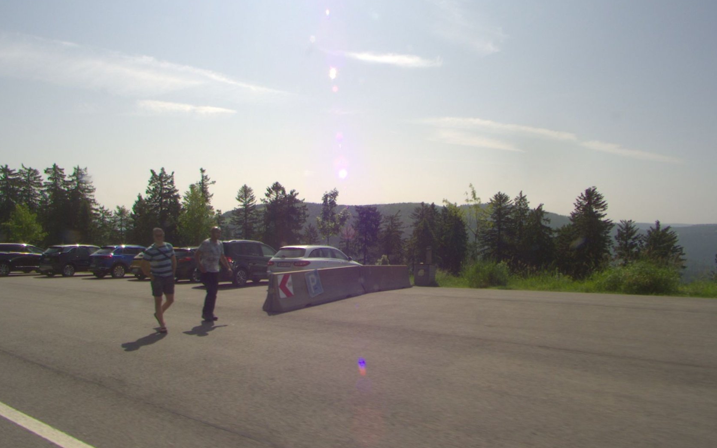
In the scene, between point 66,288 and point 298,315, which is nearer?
point 298,315

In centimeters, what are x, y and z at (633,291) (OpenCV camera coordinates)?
(879, 210, 1369)

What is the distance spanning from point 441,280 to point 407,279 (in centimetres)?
224

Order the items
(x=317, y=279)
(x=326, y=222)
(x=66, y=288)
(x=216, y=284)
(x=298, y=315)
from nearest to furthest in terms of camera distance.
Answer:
(x=216, y=284)
(x=298, y=315)
(x=317, y=279)
(x=66, y=288)
(x=326, y=222)

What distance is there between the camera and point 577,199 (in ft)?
260

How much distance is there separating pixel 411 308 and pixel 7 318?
8.38 m

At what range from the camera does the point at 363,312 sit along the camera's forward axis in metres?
9.18

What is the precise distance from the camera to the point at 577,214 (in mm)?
80434

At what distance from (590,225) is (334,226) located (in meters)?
69.7

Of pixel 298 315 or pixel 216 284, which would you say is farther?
pixel 298 315

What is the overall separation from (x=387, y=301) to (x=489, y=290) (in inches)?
220

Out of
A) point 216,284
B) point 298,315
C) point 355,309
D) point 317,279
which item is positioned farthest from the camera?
point 317,279

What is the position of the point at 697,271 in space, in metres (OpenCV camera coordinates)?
(11.22, 1.53, 14.22)

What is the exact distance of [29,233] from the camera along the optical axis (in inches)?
1182

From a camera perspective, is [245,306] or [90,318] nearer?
[90,318]

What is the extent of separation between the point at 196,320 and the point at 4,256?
19627mm

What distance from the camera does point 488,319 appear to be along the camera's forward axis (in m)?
8.30

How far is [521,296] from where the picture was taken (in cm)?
1247

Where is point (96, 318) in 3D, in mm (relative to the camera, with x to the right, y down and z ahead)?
(-5276, 1830, 8305)

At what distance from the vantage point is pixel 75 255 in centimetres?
2107

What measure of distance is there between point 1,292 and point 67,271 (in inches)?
339

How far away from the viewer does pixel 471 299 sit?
1126 centimetres

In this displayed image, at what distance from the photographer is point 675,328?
750 cm
